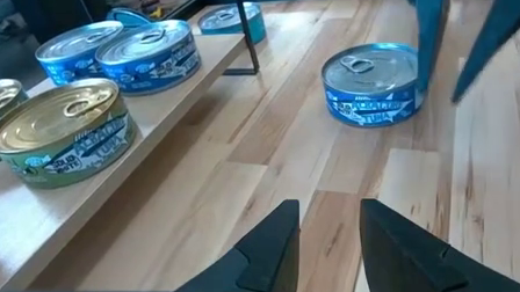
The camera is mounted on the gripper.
Question: Which way, left or right, should you tell someone standing in front of the camera and facing it to turn so the teal-banded tin at pixel <63, 136> is straight ahead?
(A) right
(B) left
Answer: (A) right

Question: Should the camera pan left to bring the teal-banded tin at pixel <63, 136> to the centre of the shot?
(A) no
(B) yes
Answer: (B) yes

